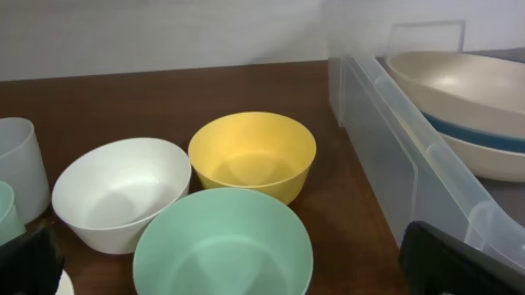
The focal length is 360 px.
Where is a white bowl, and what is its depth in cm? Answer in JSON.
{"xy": [126, 180], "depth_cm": 36.5}
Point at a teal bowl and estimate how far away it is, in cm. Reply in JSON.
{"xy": [222, 263], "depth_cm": 28.0}
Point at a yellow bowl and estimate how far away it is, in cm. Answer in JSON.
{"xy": [253, 148], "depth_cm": 39.8}
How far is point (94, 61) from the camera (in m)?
0.62
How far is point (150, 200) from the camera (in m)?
0.35
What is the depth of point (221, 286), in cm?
26.3
